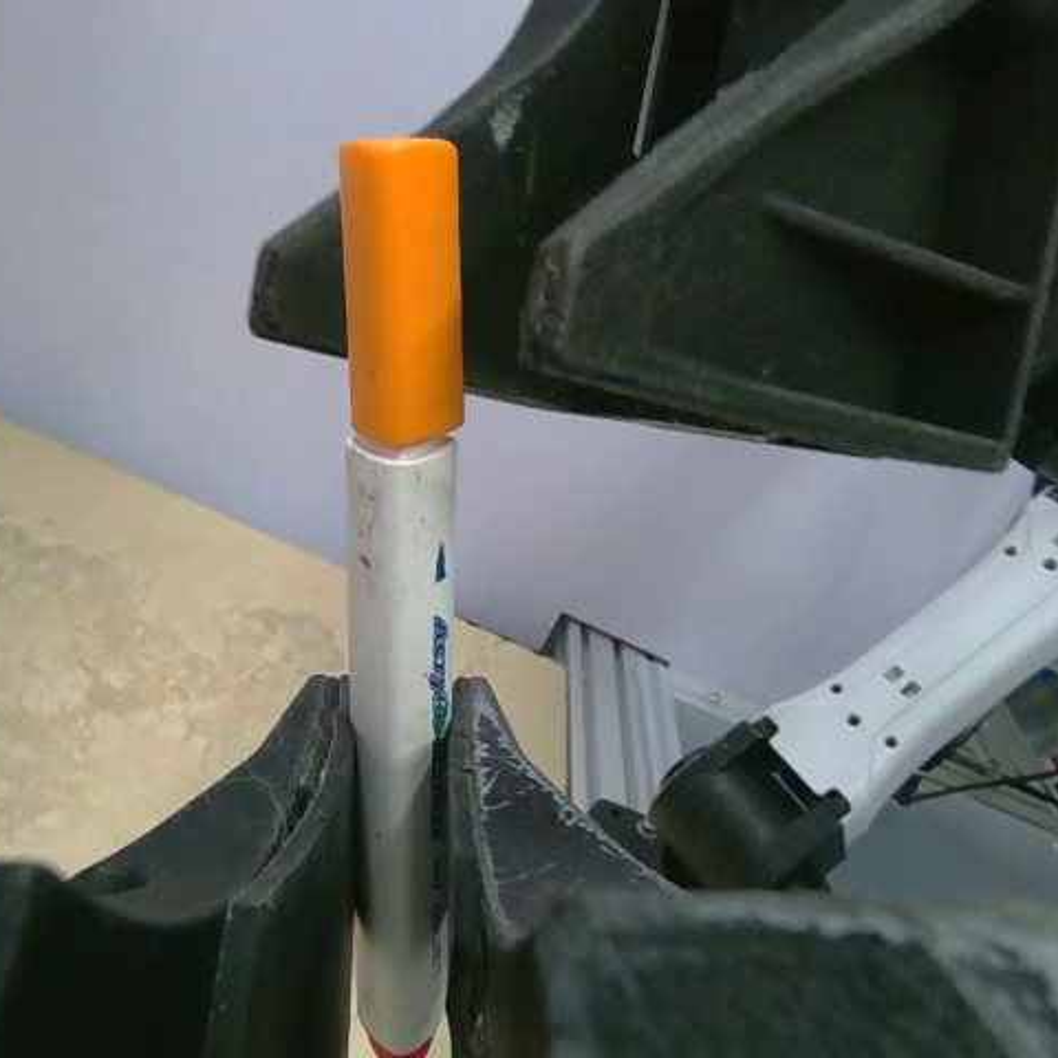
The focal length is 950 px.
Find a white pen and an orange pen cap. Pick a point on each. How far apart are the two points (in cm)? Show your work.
White pen: at (402, 640), depth ≈ 11.1 cm
Orange pen cap: at (402, 287), depth ≈ 9.7 cm
Offset in the image plane ≈ 3.7 cm
Depth offset = 11.1 − 9.7 = 1.4 cm
Distance = √(offset in the image plane² + depth offset²) = √(3.7² + 1.4²) = 4.0 cm
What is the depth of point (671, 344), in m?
0.10
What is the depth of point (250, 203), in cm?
63.6
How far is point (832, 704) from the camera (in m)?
0.45
